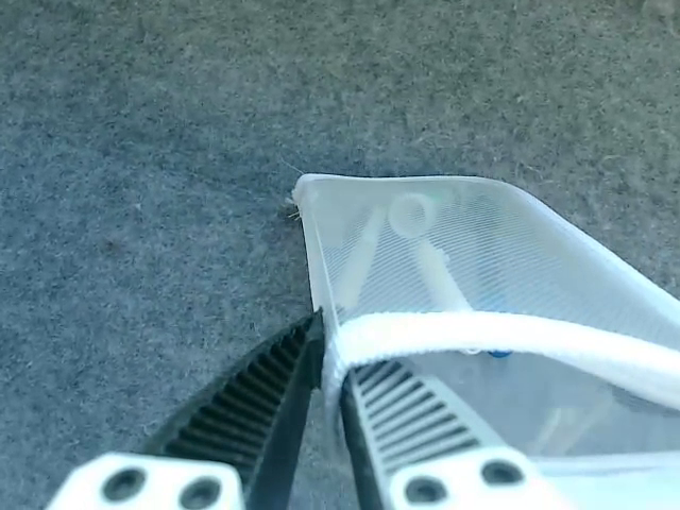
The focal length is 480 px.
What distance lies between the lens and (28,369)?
0.885 feet

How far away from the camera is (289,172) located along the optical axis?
0.297 metres

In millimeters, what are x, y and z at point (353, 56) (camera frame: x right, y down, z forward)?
(9, -128, 314)

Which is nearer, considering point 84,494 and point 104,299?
point 84,494

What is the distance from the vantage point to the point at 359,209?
27.7 cm

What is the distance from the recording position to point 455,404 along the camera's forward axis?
0.317ft

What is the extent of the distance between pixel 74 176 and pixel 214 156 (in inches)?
3.28

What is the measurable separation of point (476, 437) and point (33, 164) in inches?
12.02

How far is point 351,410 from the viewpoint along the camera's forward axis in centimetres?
10.5

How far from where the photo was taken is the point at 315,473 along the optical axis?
267mm

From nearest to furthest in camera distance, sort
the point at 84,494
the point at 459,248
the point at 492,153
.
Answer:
the point at 84,494
the point at 459,248
the point at 492,153

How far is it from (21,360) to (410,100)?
0.277 metres

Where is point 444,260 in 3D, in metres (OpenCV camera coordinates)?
(0.057, 0.004, 0.259)

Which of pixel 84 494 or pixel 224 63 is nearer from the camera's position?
pixel 84 494

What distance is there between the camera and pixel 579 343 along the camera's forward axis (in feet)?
0.401

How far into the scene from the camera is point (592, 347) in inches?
4.83

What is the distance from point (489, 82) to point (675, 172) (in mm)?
132

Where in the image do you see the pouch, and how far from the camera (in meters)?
(478, 267), 0.255 meters
